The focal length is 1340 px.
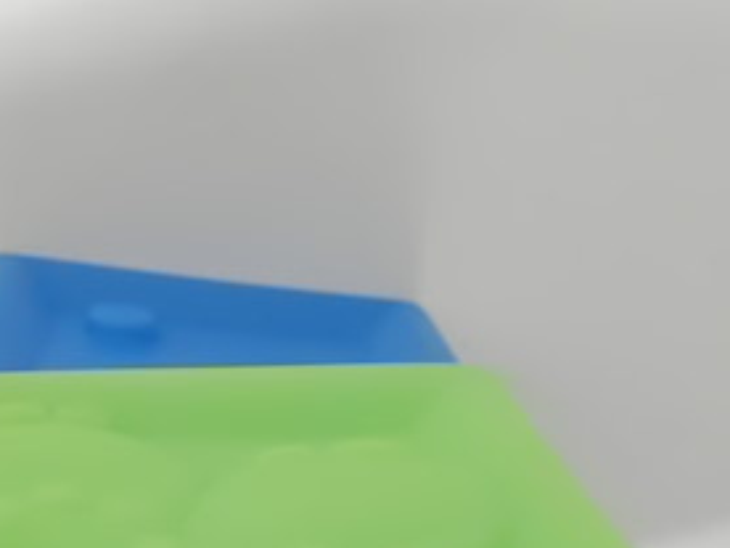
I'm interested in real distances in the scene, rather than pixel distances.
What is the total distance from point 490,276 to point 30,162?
5.7cm

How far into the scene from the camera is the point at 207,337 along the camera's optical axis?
0.147 meters

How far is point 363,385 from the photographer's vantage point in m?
0.106

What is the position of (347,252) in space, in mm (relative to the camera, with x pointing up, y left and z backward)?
(3, 2, -164)

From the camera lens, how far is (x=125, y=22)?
6.12 inches

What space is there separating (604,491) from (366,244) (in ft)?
0.145

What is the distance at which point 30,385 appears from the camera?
102mm

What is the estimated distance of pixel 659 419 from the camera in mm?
172

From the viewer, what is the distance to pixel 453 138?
0.162 m

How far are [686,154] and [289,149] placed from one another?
0.152ft

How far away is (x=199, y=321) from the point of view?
0.496ft

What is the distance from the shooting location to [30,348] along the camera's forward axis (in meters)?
0.133

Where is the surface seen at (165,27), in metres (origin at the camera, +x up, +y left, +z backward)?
(0.028, 0.023, -0.156)

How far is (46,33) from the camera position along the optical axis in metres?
0.155

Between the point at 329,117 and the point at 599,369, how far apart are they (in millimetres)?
46

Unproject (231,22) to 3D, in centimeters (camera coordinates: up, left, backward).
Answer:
(2.9, 1.5, -15.7)

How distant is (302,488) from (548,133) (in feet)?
0.277
